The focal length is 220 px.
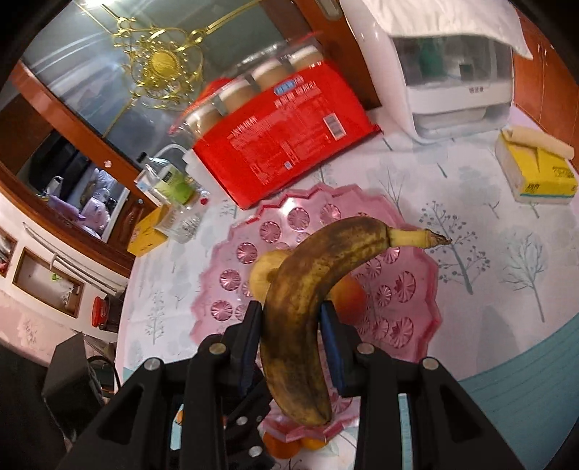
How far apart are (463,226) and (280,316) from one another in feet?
0.83

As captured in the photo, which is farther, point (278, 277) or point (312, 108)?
point (312, 108)

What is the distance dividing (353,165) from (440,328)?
10.99 inches

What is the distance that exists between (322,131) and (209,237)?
299mm

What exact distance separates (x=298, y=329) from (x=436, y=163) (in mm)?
321

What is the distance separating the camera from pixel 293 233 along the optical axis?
292 millimetres

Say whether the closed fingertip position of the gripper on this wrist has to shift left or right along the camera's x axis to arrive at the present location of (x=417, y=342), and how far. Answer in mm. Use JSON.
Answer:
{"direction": "right", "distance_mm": 98}

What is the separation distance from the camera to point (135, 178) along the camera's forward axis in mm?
550

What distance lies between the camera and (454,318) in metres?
0.18

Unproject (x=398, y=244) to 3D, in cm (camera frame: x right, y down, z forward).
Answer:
(6.9, -0.3, 13.0)

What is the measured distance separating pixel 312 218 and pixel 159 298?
0.40m

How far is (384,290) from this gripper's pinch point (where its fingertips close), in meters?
0.12

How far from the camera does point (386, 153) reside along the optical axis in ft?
1.05

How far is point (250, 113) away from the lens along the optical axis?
0.29 meters

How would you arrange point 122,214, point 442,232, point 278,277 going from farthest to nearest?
point 122,214, point 442,232, point 278,277

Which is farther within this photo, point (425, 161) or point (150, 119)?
point (150, 119)

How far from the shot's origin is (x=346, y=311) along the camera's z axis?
0.20 meters

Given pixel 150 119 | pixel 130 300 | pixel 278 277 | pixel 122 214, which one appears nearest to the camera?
pixel 278 277

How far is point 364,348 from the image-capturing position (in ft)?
0.25

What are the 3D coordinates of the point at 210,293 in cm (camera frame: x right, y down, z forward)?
(-10.7, 5.9, 27.8)

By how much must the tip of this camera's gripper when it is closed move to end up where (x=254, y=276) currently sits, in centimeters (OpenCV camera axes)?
(-4.2, -0.5, 11.8)

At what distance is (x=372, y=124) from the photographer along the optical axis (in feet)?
1.21

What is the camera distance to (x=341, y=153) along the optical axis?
367 millimetres

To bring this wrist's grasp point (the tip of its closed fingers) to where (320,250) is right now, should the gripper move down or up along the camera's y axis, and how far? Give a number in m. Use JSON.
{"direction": "up", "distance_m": 0.036}

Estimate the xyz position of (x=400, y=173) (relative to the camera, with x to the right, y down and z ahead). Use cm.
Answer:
(16.6, -11.4, 29.1)

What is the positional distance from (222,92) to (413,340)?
0.41 m
